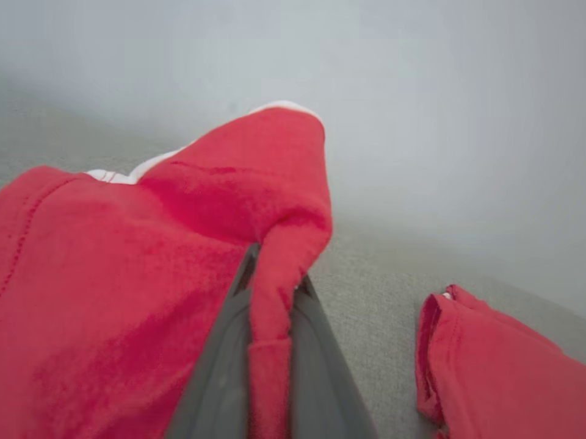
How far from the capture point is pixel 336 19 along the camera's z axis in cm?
29.9

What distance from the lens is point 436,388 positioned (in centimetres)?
16.1

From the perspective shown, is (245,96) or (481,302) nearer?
(481,302)

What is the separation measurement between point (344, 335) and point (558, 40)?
1.011ft

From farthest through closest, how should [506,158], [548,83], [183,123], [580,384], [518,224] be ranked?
[183,123] → [518,224] → [506,158] → [548,83] → [580,384]

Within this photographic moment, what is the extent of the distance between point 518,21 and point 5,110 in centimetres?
49.4

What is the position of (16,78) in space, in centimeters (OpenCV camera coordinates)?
(-42.9, -21.9, 44.3)

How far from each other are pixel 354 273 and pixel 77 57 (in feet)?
1.50

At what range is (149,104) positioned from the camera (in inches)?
16.07

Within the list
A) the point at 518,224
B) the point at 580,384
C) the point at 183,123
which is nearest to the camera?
the point at 580,384

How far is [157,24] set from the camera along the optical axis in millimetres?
345

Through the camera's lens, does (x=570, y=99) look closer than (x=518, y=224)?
Yes

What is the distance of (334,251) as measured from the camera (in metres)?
0.25

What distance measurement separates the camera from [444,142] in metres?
0.34

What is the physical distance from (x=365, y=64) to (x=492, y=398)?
0.30 meters

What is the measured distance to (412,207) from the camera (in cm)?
39.0

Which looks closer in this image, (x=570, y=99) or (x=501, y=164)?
(x=570, y=99)

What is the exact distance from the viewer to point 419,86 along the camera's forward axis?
0.31m

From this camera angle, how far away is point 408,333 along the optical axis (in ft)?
0.67

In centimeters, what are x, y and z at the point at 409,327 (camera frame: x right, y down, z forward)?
(8.3, 7.7, 20.9)

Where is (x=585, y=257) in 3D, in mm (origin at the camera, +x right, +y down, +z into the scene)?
(358, 46, 361)

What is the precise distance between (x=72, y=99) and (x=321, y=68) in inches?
14.80

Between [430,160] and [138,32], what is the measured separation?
37.2 centimetres
